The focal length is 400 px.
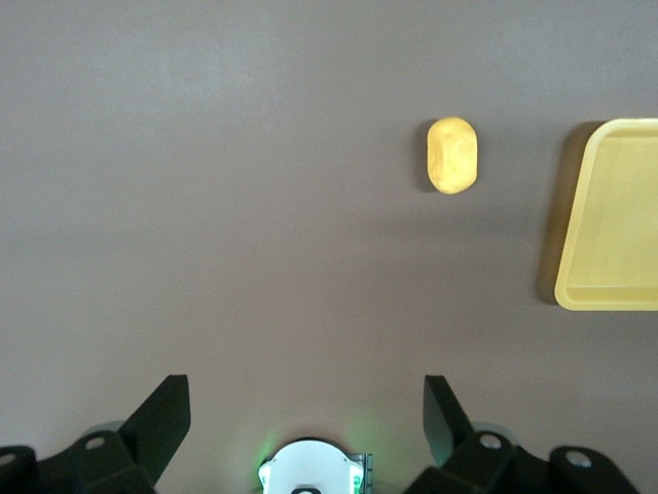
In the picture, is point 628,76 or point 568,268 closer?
point 628,76

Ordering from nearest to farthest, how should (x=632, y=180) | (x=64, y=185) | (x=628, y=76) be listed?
(x=628, y=76) < (x=632, y=180) < (x=64, y=185)

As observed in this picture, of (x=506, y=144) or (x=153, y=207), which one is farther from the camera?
(x=153, y=207)

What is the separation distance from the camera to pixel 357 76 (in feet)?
1.572

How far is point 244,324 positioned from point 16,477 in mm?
520

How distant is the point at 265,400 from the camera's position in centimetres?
65.7

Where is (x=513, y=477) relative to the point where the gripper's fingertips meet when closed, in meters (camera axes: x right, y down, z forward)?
(0.055, -0.007, -0.068)

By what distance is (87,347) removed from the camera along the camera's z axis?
631mm

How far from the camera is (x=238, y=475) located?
720 millimetres

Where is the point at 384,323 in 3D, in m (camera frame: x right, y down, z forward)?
(0.078, 0.108, 0.598)

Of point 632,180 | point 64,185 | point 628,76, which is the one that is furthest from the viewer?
point 64,185

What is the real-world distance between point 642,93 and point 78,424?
3.203 feet

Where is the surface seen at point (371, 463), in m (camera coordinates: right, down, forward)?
(0.070, 0.374, 0.698)

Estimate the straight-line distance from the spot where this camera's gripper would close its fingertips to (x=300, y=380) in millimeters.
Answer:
498

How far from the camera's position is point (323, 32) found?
462mm

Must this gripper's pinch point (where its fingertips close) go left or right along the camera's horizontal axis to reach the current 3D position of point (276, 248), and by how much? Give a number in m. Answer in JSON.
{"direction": "left", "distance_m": 0.068}

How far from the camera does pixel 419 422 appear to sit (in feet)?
2.174

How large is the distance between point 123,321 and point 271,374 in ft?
0.798

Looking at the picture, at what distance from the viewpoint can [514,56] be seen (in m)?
0.467

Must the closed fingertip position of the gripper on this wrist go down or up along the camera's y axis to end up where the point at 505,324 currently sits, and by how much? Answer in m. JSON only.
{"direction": "down", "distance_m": 0.047}

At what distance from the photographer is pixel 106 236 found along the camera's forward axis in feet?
1.845

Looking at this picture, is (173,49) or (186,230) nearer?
(173,49)

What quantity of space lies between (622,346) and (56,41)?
874 mm

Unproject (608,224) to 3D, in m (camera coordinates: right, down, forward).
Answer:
(0.367, -0.035, 0.525)

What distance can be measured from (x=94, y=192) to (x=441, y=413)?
565mm

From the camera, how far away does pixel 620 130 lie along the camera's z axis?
471 mm

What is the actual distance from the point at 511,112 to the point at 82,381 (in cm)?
76.3
